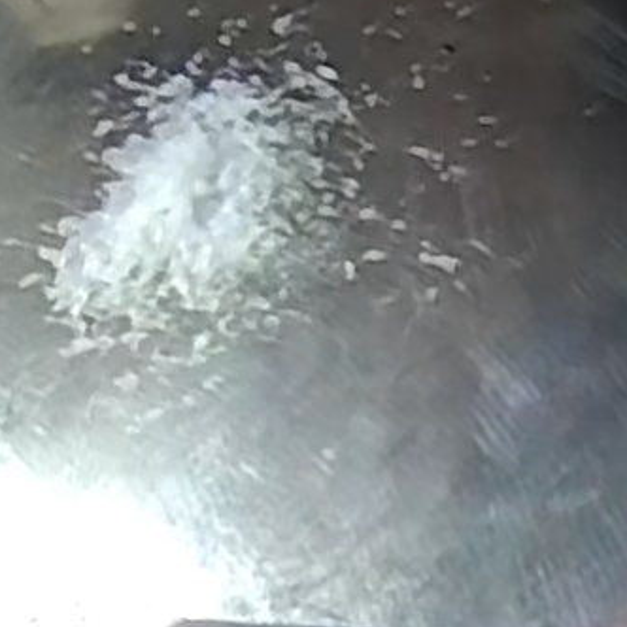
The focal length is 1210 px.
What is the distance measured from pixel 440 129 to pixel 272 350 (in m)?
0.065

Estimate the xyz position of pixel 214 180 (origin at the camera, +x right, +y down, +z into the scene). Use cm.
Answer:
(-2.1, -2.9, 25.9)

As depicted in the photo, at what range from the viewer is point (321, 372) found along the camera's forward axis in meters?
0.236

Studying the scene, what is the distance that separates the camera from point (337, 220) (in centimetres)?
25.4

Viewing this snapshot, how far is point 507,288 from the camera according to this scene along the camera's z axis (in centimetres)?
24.2

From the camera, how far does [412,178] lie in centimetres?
25.9

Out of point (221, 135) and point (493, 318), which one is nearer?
point (493, 318)

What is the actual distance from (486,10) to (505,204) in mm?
57

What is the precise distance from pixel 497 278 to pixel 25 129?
11.3 cm

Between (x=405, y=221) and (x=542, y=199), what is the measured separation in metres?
0.029

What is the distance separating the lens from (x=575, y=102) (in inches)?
10.39

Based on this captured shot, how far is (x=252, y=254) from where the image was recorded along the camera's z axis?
0.826ft

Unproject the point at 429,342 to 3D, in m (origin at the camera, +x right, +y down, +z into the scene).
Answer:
(0.023, 0.006, 0.237)

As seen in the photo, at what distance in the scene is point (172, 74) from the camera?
279mm

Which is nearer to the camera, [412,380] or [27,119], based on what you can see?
[412,380]

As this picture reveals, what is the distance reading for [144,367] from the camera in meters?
0.239

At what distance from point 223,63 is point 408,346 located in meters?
0.086

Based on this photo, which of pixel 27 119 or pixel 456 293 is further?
pixel 27 119

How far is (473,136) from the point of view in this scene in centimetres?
26.2

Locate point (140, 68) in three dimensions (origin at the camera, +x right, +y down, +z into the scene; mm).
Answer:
(-40, -57, 280)

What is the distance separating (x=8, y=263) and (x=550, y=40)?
5.17 inches
